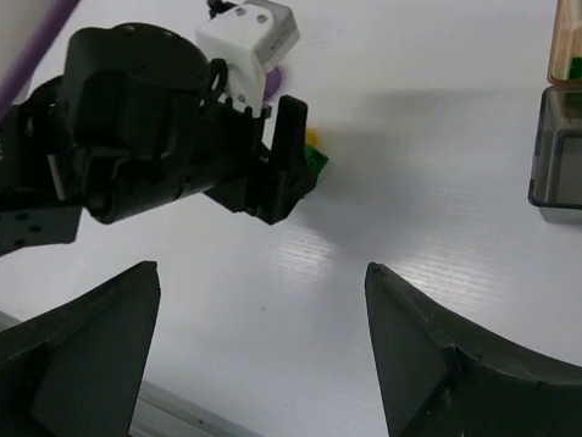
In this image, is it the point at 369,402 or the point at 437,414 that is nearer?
the point at 437,414

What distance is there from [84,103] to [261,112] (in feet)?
0.433

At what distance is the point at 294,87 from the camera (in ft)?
1.619

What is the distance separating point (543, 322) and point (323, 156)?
0.223 metres

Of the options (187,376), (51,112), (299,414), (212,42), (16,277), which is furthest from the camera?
(16,277)

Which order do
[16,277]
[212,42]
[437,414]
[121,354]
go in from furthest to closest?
1. [16,277]
2. [212,42]
3. [121,354]
4. [437,414]

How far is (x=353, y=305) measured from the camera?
16.17 inches

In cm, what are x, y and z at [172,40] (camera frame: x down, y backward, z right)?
(-9.5, -25.2, -6.3)

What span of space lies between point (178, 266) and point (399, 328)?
0.440 m

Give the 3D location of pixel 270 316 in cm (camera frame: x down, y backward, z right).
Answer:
(9.2, -45.0, -2.0)

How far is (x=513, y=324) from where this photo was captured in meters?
0.346

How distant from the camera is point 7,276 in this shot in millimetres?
691

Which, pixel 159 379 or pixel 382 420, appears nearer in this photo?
pixel 382 420

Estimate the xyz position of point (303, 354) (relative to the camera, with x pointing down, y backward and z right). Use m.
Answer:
(0.120, -0.425, 0.011)

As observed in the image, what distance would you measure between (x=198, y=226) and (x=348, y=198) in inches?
6.93

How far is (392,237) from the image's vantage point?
406 millimetres

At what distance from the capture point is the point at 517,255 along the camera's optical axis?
0.354m

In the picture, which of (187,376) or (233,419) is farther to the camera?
(187,376)

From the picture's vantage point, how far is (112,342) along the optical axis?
0.108 m

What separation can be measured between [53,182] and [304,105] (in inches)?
6.80

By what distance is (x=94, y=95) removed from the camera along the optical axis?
0.228m

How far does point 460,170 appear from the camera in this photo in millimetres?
389

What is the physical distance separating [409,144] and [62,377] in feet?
1.225
